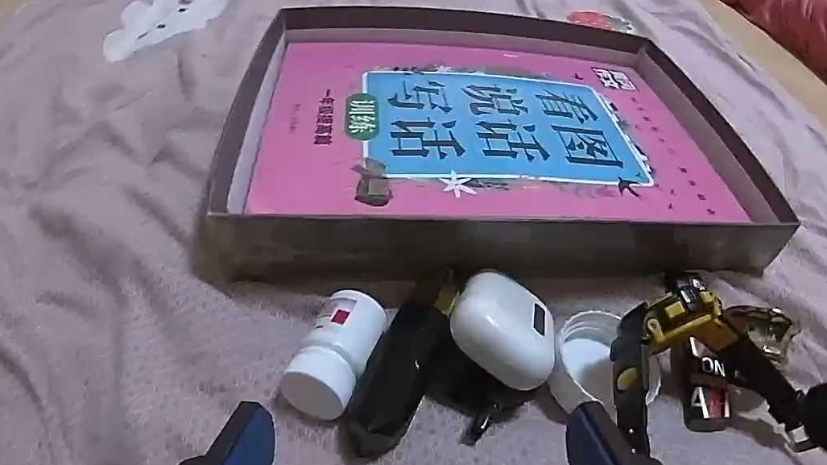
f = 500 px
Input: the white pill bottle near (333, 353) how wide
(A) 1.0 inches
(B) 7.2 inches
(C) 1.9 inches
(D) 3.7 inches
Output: (A)
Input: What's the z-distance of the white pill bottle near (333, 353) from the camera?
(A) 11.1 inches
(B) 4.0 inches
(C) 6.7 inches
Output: (C)
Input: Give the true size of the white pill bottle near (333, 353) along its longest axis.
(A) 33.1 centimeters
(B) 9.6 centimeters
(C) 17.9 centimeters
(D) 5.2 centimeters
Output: (D)
